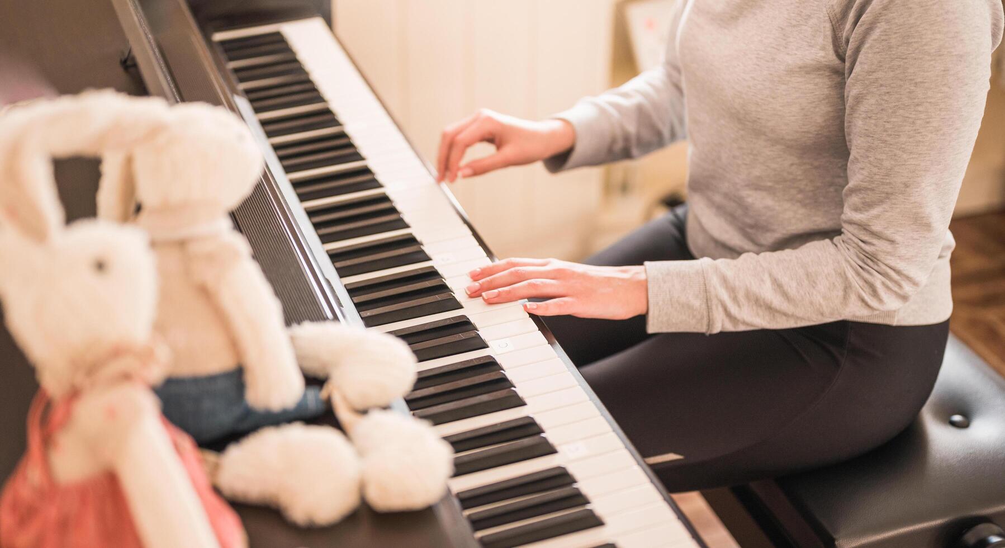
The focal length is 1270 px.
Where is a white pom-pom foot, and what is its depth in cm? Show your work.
Location: (293, 473)
Opposite edges: (219, 463), (359, 482)
Size in the image = sqrt((359 - 219)^2 + (482 - 463)^2) = 141 px
Physical size ≈ 9.4 cm
Distance = focal length * physical size / size in the image = 1270 * 9.4 / 141 = 84.7 cm
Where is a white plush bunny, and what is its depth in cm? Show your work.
Location: (242, 320)
Opposite edges: (124, 97), (342, 516)
Size in the image = sqrt((342 - 124)^2 + (516 - 97)^2) = 472 px
Physical size ≈ 31.0 cm
Distance = focal length * physical size / size in the image = 1270 * 31.0 / 472 = 83.4 cm
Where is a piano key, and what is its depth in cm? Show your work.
Location: (527, 507)
Opposite edges: (470, 521), (582, 494)
Size in the image = sqrt((582 - 470)^2 + (521 - 494)^2) = 115 px
Physical size ≈ 8.7 cm
Distance = focal length * physical size / size in the image = 1270 * 8.7 / 115 = 96.1 cm
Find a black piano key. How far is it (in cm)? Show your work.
Location: (543, 529)
Opposite edges: (482, 543), (598, 516)
Size in the image = sqrt((598 - 482)^2 + (543 - 516)^2) = 119 px
Physical size ≈ 8.9 cm
Distance = focal length * physical size / size in the image = 1270 * 8.9 / 119 = 95.0 cm
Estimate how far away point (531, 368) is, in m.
1.109
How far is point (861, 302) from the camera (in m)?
1.240
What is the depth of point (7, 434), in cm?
92.9
